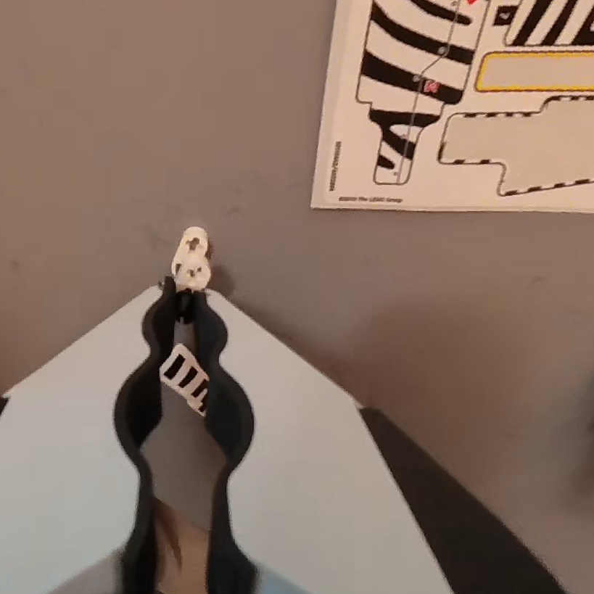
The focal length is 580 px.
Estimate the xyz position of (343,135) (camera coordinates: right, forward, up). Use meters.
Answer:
(0.009, 0.150, 0.038)

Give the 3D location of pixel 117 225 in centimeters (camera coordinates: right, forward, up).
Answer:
(-5.2, 16.0, 2.0)

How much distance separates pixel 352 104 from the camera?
0.478 feet

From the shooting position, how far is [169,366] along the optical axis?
7.02 inches

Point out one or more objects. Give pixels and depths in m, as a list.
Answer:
- grey bench (17,112): 0.141 m
- small white lego connector (194,251): 0.162 m

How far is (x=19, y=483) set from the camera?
0.07m

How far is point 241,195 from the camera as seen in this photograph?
15.8 centimetres

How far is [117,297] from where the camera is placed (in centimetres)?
17.2

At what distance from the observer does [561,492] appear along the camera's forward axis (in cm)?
22.5

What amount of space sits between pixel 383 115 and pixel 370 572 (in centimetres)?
10.9

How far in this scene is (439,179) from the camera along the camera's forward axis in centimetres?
15.8

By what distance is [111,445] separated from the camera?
81 mm

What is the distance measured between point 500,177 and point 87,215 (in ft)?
0.35
